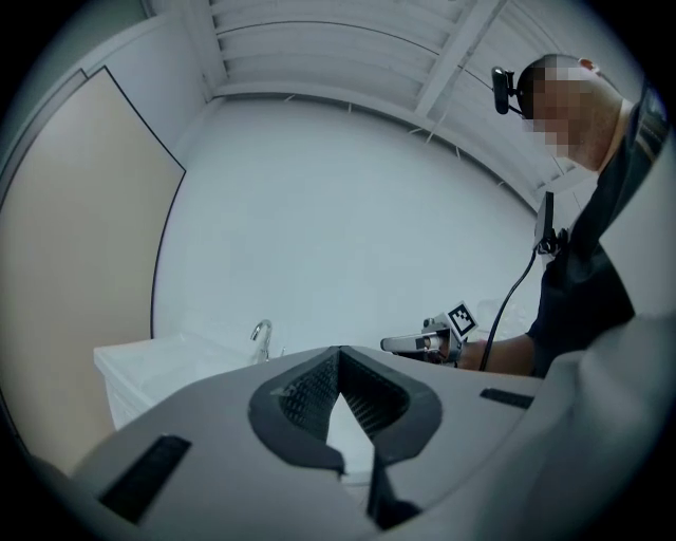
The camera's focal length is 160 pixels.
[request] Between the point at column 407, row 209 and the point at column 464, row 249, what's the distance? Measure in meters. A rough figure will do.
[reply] roughly 0.51m
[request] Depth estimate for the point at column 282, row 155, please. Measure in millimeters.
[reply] Its depth is about 889mm.
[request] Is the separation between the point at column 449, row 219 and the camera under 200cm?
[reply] Yes.
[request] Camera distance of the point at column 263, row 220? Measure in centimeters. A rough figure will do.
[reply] Looks like 80cm.
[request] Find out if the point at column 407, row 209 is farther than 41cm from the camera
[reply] Yes.
